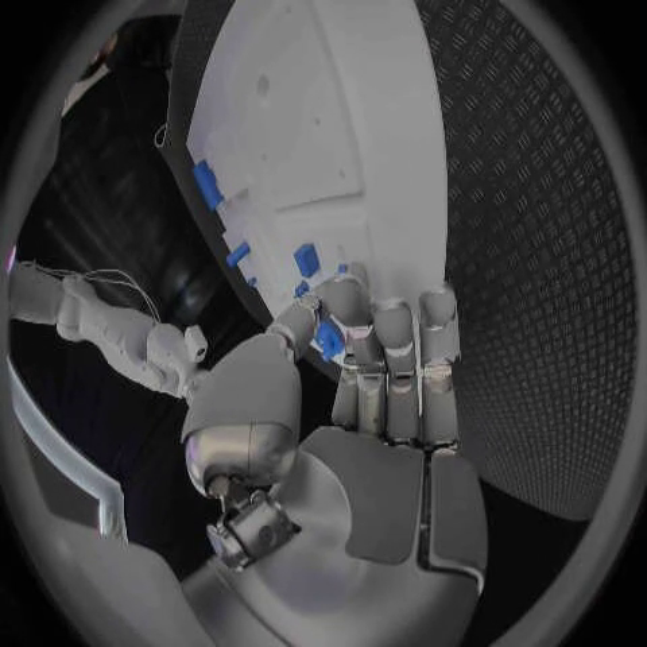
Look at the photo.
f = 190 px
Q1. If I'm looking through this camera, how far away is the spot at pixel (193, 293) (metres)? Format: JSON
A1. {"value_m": 0.629}

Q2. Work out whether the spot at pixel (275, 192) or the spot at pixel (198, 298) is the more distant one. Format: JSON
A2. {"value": "spot at pixel (198, 298)"}

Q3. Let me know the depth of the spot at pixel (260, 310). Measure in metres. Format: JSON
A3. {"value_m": 0.524}

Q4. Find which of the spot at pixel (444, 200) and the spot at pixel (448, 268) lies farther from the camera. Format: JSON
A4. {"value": "spot at pixel (448, 268)"}

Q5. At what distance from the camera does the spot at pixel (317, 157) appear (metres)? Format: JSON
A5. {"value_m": 0.104}

